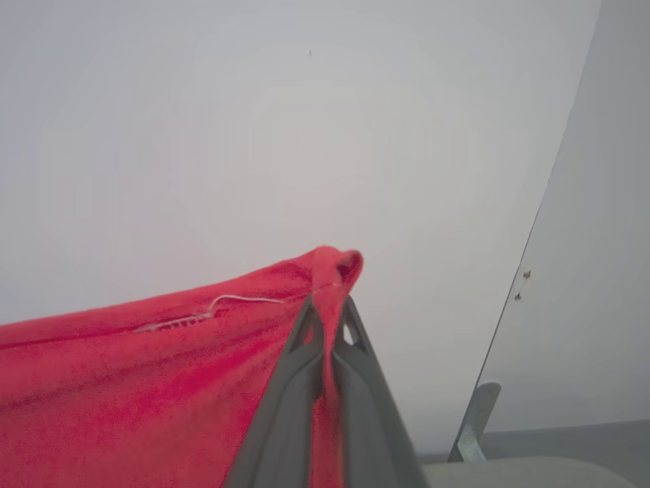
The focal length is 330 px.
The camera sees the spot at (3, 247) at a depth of 11.2 inches.
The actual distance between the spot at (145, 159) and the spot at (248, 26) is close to 5.1 inches.
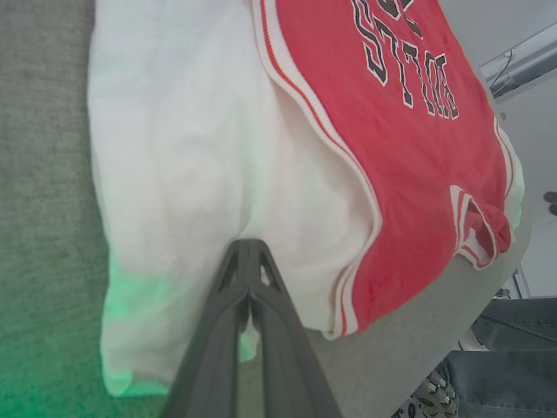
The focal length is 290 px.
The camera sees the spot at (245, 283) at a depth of 3.1 inches.
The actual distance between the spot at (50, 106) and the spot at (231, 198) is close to 2.4 inches.
